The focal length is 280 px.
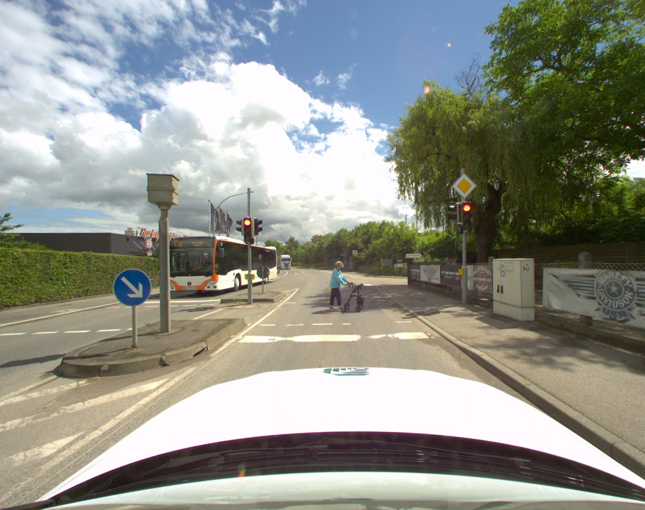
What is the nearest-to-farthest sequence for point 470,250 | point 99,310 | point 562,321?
point 562,321
point 99,310
point 470,250

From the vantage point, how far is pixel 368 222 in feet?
162

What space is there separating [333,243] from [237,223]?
53468mm

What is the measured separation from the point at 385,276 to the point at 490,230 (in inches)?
582

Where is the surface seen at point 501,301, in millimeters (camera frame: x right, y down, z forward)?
(4375, 1114, 6527)

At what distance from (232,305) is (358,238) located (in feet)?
123

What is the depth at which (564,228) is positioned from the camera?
1670 centimetres

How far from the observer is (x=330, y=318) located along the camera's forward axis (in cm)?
766

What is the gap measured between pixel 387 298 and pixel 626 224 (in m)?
12.0

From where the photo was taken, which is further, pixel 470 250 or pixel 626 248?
pixel 470 250

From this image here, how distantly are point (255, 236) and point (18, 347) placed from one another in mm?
6373

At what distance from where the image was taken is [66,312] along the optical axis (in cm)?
993

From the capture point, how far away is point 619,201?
1553cm

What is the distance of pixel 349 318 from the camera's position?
7.49 m

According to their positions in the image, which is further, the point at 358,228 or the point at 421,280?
the point at 358,228

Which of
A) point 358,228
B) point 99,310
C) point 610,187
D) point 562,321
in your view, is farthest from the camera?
point 358,228

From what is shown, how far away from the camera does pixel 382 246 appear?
123 feet

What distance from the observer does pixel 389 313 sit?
802 cm

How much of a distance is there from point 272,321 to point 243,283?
10499mm

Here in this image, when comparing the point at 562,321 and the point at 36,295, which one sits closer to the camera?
the point at 562,321

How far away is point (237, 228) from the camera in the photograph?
34.9 ft

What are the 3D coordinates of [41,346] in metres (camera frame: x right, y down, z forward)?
(-5.43, 1.76, 5.86)

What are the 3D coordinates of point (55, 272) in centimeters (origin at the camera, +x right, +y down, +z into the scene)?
(-1058, 70, 1206)
